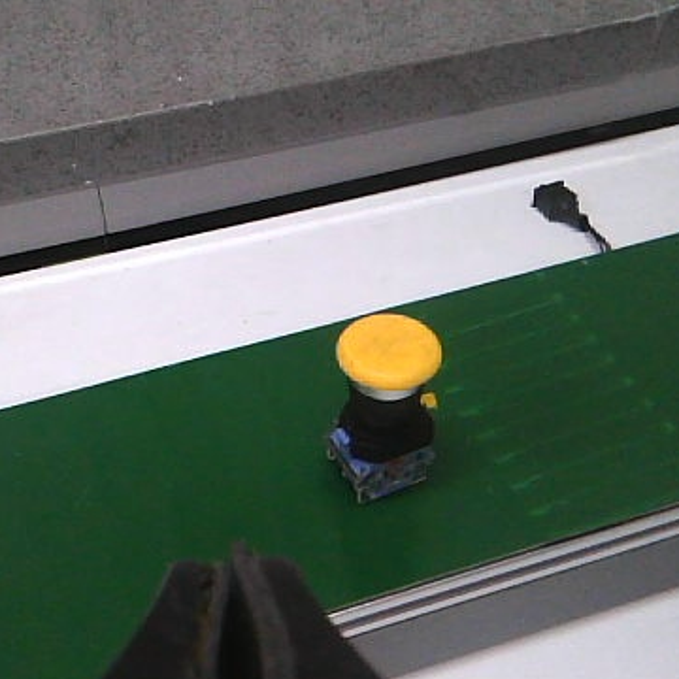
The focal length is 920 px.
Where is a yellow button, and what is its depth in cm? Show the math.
Position in the image: (387, 351)
Edge pixels: (336, 351), (440, 351)
Apparent span = 440 - 336 = 104 px
Actual span ≈ 3.6 cm
Depth = focal length · actual span / apparent span = 920 · 3.6 / 104 = 31.8 cm
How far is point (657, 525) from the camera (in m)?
0.373
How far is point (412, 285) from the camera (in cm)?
56.9
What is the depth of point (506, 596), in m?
0.378
